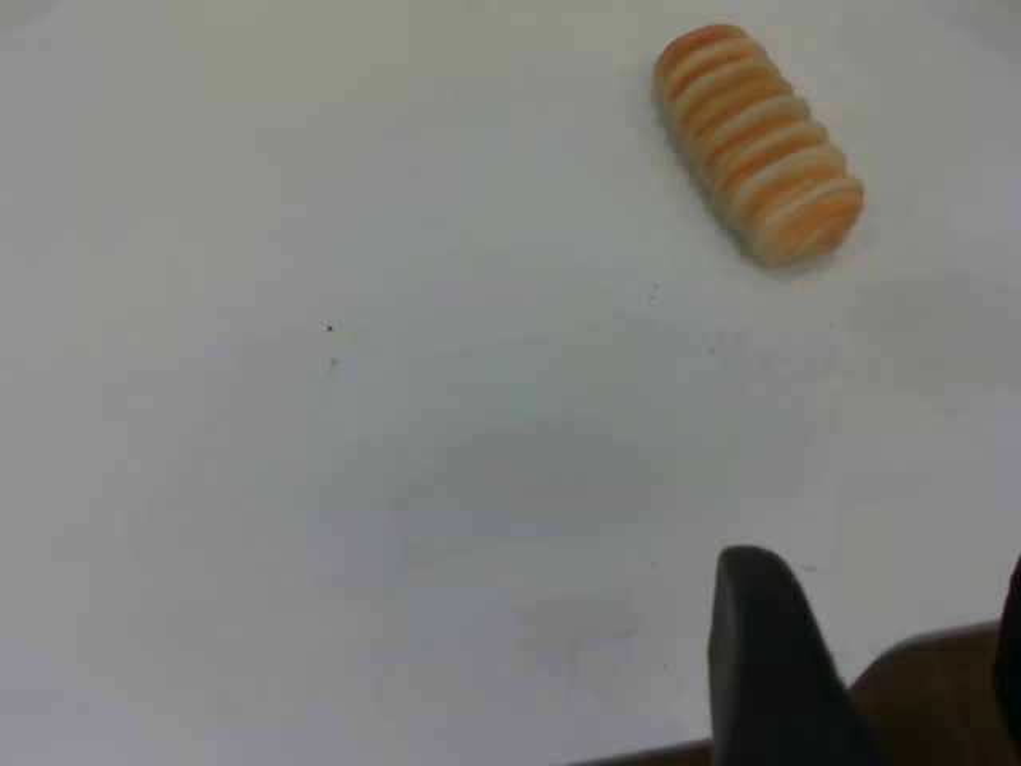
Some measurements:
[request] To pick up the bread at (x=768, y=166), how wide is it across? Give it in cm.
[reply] 6.2 centimeters
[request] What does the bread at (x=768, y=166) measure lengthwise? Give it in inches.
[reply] 5.5 inches
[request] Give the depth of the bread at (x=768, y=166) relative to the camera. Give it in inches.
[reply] 18.8 inches
